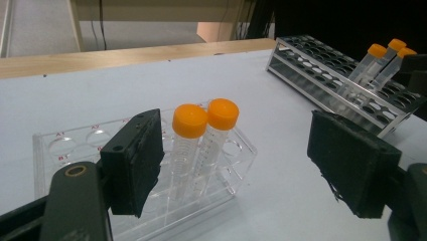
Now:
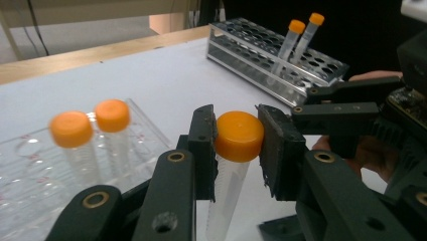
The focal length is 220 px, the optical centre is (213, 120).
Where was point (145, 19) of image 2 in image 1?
[194, 25]
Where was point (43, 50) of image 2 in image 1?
[103, 44]
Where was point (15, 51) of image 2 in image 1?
[79, 42]
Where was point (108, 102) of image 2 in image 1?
[219, 101]
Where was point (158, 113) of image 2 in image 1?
hidden
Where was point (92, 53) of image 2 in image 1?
[158, 51]
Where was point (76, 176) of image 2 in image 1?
[174, 165]
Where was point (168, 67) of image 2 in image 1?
[230, 74]
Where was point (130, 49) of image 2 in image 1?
[192, 52]
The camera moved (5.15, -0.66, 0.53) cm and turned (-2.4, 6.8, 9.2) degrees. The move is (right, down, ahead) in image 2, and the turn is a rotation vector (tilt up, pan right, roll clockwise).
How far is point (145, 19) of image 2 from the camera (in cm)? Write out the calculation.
Same point in image 1: (194, 25)
Lens distortion: small
Corrected for the turn = (194, 25) rotated by (2.4, -6.8, -9.2) degrees = (150, 18)
Parallax in x = 150 - 145 = 5 px, too small to triangulate
Depth by eye ≈ 242.7 cm
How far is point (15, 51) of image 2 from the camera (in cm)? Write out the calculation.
Same point in image 1: (79, 42)
Lens distortion: small
Corrected for the turn = (79, 42) rotated by (2.4, -6.8, -9.2) degrees = (25, 51)
Parallax in x = 25 - 15 = 10 px
Pixels from centre = 25 - 213 = -188 px
Depth = (focal length · move right - pixels from centre · move ahead) / parallax = (220 · 5.15 - (-188) · 0.53) / 10 = (1133 - (-99.64)) / 10 = 1232.64 / 10 = 123.3 cm
